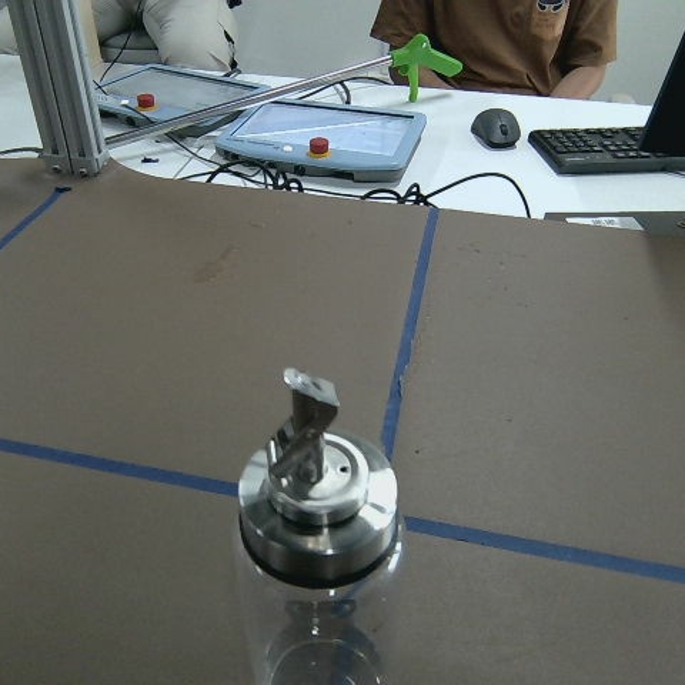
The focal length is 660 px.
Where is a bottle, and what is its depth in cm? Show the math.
Position in the image: (318, 535)
Edges: (239, 526), (401, 526)
Size in pixels = 401 - 239 = 162 px
Actual size ≈ 5.3 cm
Distance = focal length × actual size / size in pixels = 660 × 5.3 / 162 = 21.6 cm
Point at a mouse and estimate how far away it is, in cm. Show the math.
Position in the image: (497, 129)
Edges: (471, 129), (520, 129)
Size in pixels = 520 - 471 = 49 px
Actual size ≈ 7.9 cm
Distance = focal length × actual size / size in pixels = 660 × 7.9 / 49 = 106.4 cm
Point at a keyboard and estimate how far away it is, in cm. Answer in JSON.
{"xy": [572, 150], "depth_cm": 101.4}
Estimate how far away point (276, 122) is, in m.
1.07
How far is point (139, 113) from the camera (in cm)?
108.7
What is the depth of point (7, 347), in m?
0.52
